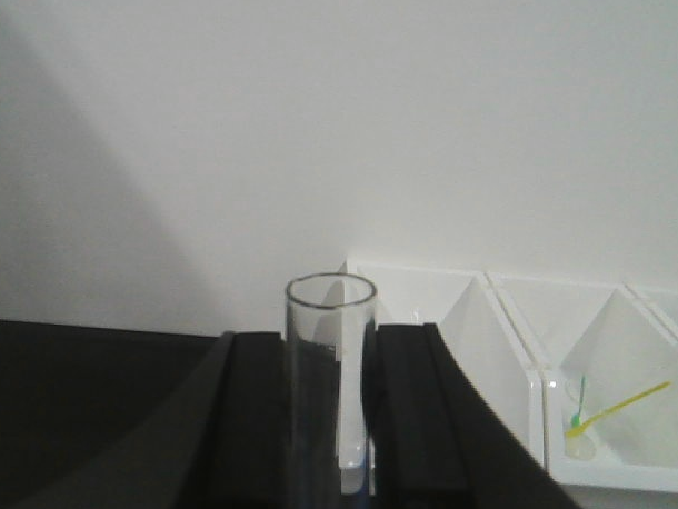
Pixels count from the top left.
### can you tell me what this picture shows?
a clear open-topped cylinder stands upright between dark gripper fingers, with white bins in front of a plain pale wall and a yellow and a green item in the bin on the right.

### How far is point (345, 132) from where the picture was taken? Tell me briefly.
56.3 centimetres from the camera.

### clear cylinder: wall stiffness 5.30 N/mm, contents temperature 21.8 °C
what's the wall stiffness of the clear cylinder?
the wall stiffness is 5.30 N/mm.

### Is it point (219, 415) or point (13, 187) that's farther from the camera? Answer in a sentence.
That's point (13, 187).

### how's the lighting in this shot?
it's pretty dim and uneven, with the lower left falling into deep shadow.

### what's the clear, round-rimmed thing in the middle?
it's a clear, open-topped cylinder that looks like a tube or a tall glass.

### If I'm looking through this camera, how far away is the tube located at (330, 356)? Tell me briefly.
Estimated at 10.3 centimetres.

